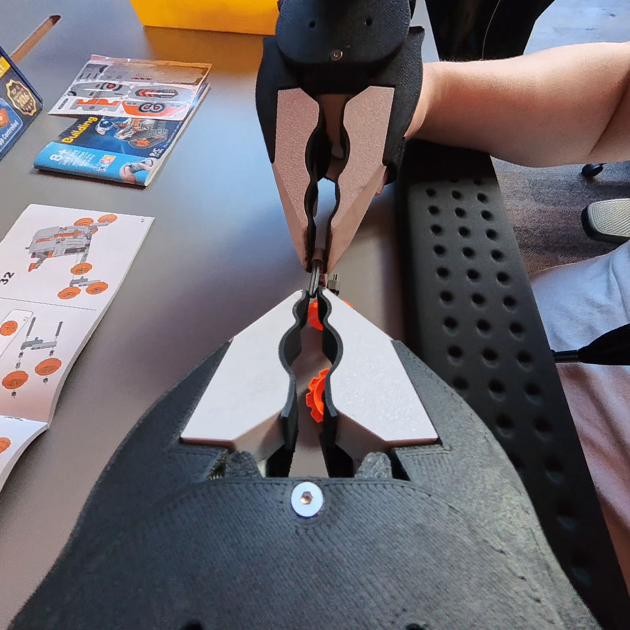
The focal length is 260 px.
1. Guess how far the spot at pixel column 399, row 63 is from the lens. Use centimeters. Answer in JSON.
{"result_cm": 14.0}
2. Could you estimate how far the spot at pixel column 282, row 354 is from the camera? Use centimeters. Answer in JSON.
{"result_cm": 9.1}
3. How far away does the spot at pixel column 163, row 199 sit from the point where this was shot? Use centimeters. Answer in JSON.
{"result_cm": 26.5}
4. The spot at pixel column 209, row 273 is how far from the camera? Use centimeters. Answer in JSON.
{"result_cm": 23.0}
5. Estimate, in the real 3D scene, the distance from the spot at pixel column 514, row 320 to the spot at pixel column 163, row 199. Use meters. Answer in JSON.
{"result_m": 0.329}
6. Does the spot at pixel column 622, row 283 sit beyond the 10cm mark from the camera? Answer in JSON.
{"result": true}
